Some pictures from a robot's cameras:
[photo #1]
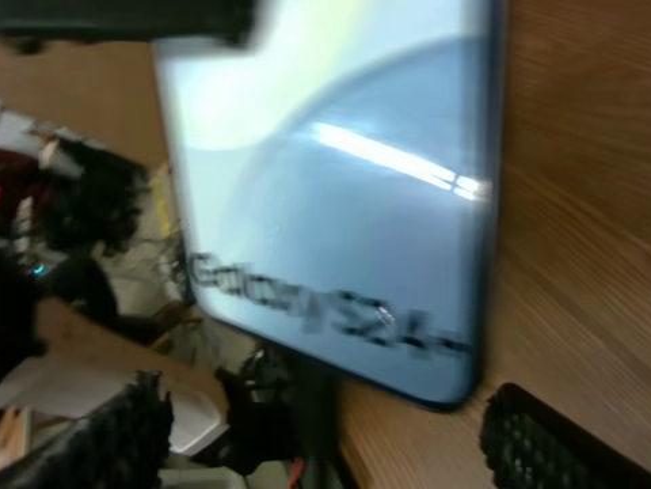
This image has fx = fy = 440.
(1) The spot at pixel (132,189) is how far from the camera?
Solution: 3.45 m
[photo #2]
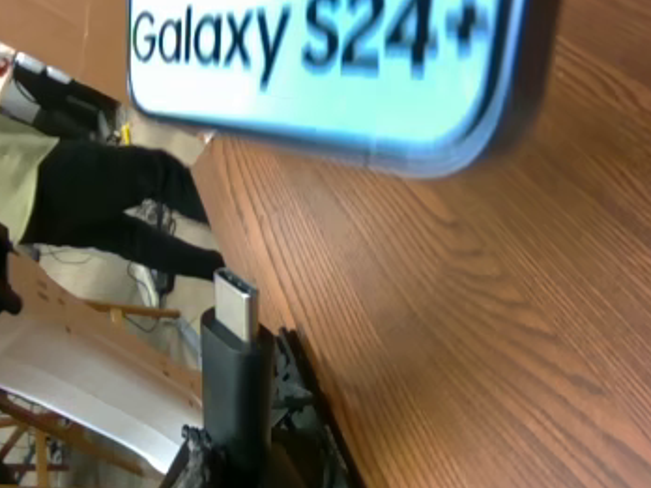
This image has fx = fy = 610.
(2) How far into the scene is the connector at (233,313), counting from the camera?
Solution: 0.09 m
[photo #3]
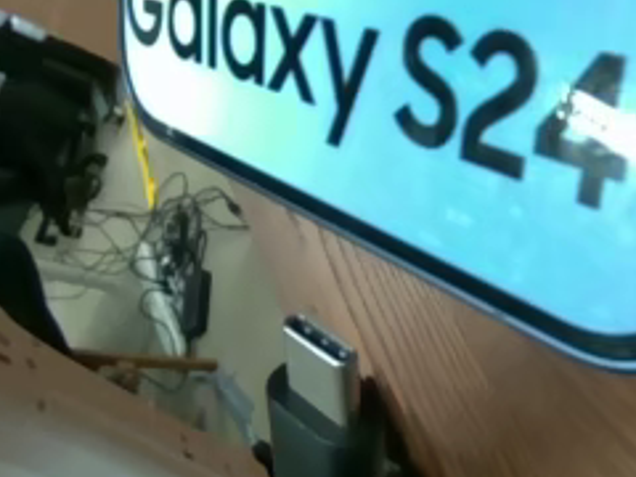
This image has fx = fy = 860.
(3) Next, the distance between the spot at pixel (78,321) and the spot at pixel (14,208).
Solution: 0.57 m
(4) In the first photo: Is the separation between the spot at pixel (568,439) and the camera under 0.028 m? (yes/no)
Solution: no
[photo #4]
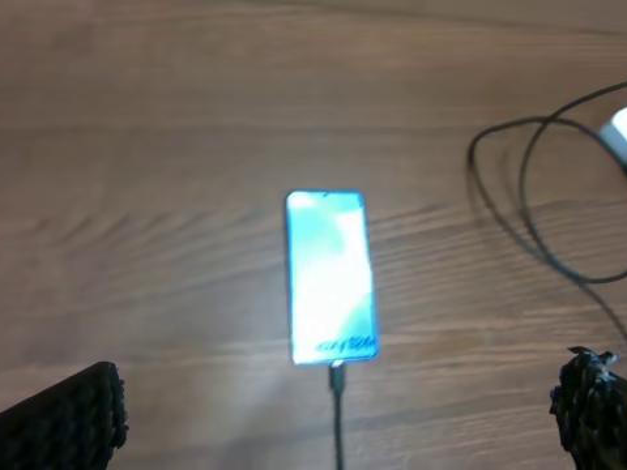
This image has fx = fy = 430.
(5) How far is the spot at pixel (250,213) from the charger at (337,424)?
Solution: 0.20 m
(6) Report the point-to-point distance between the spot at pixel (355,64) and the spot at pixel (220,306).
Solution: 0.31 m
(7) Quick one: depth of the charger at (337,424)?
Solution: 0.35 m
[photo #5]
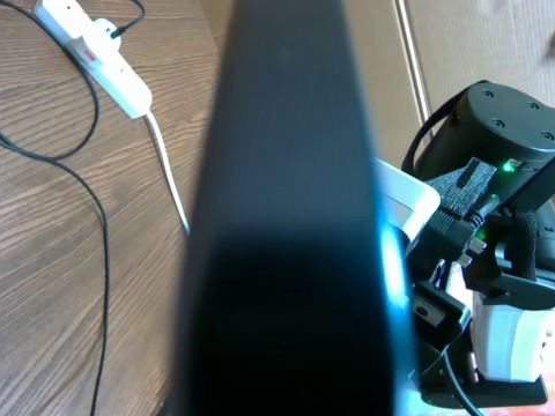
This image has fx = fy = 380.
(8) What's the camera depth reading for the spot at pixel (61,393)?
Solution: 0.43 m
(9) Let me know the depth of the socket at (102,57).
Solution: 0.52 m
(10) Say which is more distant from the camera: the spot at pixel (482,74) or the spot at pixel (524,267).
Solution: the spot at pixel (482,74)
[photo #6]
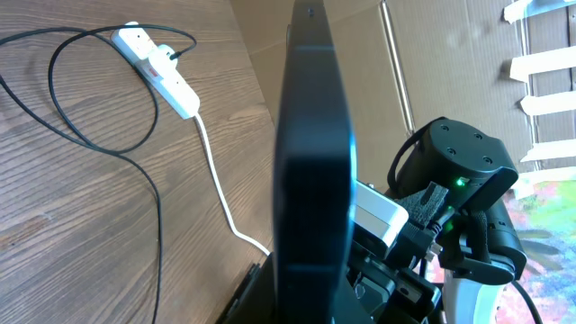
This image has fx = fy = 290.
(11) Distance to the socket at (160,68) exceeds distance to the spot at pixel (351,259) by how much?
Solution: 0.33 m
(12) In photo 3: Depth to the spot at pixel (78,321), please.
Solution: 3.29 m
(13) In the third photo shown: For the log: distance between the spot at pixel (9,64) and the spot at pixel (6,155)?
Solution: 0.36 m
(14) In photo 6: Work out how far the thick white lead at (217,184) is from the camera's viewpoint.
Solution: 0.70 m
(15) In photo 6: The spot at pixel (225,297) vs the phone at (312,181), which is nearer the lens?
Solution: the phone at (312,181)
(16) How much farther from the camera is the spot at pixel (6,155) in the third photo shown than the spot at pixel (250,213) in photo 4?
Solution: 3.08 m
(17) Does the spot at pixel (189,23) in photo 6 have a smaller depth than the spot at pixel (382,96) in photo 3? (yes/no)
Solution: no
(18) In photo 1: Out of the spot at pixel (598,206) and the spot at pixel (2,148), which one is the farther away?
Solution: the spot at pixel (2,148)
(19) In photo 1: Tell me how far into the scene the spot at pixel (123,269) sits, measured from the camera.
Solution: 3.30 m
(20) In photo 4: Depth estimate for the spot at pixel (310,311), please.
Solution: 0.37 m
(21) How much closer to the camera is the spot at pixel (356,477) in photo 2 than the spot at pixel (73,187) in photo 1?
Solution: 2.58 m
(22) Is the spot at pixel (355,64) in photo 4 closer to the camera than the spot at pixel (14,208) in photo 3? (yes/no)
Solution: yes
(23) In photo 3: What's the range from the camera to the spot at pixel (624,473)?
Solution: 0.45 m
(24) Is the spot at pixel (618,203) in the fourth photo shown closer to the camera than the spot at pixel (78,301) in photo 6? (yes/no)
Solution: no
